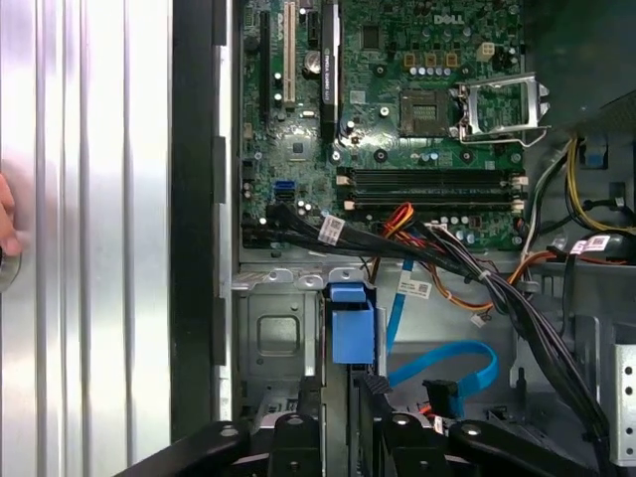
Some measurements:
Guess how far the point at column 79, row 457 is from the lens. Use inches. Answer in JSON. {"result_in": 13.8}
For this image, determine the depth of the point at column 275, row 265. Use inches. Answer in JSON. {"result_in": 13.7}
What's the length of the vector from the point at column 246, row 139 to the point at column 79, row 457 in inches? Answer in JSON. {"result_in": 12.7}
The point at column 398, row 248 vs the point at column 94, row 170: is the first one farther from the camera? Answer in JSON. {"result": false}
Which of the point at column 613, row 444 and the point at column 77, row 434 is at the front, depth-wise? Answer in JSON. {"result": "point at column 613, row 444"}
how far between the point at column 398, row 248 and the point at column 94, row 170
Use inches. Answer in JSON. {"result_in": 11.0}
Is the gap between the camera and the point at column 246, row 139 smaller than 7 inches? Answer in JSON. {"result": false}
